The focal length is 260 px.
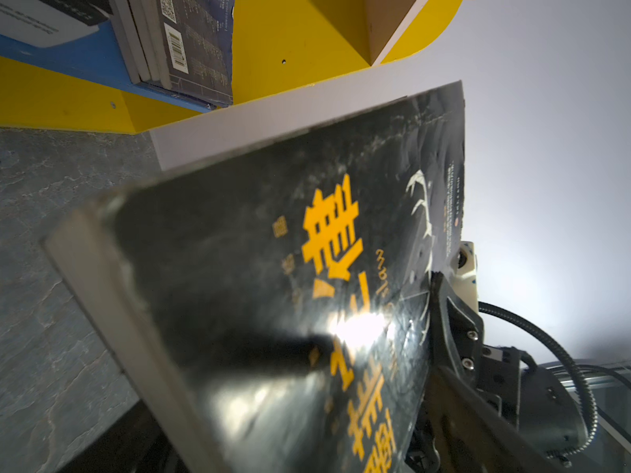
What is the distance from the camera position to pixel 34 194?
0.261 meters

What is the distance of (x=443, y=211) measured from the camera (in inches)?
6.82

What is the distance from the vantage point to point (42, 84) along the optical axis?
10.86 inches

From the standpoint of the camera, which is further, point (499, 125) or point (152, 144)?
point (499, 125)

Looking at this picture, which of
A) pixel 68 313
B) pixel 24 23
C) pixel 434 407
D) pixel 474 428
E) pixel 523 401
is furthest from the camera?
pixel 68 313

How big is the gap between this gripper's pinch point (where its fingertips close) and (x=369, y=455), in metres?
0.033

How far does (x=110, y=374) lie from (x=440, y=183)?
40.1 cm

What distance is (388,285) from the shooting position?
0.107m

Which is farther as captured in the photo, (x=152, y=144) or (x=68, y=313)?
(x=152, y=144)

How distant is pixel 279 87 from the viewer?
0.395m

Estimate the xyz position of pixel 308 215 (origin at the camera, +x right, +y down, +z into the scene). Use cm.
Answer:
(-0.2, -0.5, 6.3)

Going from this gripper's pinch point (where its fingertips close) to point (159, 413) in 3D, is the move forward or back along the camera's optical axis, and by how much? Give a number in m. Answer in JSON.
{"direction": "back", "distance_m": 0.051}

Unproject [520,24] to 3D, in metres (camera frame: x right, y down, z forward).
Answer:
(0.379, -0.370, 0.505)

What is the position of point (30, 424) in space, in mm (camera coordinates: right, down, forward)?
(-255, 157, 228)

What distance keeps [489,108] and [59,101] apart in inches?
27.36

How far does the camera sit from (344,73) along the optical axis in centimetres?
38.9

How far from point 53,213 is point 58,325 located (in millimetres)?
112

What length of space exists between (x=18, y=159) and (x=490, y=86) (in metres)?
0.726

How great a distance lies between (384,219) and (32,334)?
0.339 meters

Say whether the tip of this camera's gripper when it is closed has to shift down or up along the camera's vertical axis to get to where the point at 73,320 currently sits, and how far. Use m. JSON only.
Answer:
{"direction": "down", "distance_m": 0.036}

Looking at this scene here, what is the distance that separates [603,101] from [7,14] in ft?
2.733

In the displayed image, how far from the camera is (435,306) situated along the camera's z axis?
15.9 cm

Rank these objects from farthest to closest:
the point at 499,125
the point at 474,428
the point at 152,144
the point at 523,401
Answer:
the point at 499,125, the point at 152,144, the point at 523,401, the point at 474,428

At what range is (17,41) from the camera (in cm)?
13.7

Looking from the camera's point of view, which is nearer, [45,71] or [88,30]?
[88,30]

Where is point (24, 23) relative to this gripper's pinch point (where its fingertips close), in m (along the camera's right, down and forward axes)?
(-0.142, -0.150, 0.031)

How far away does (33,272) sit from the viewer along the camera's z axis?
0.817 feet
